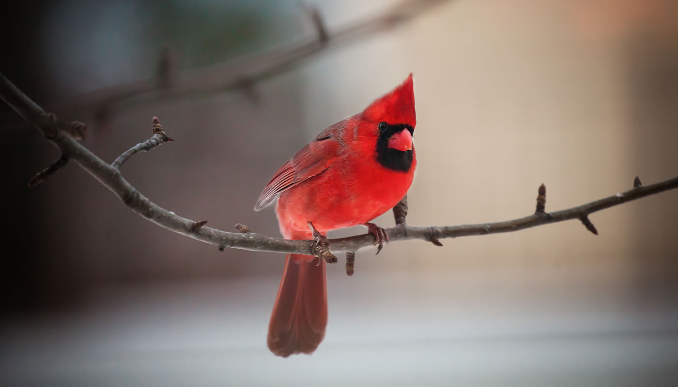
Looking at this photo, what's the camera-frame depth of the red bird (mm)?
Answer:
It's about 470 millimetres away.
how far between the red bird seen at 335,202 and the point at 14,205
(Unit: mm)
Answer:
Estimated: 326 millimetres.
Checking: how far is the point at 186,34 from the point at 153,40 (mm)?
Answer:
Roughly 29 millimetres.
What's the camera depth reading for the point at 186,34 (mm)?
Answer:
Looks like 619 millimetres.
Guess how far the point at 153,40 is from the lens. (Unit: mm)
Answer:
About 615 millimetres.
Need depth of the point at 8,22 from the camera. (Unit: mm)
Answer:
Somewhere near 549 millimetres.
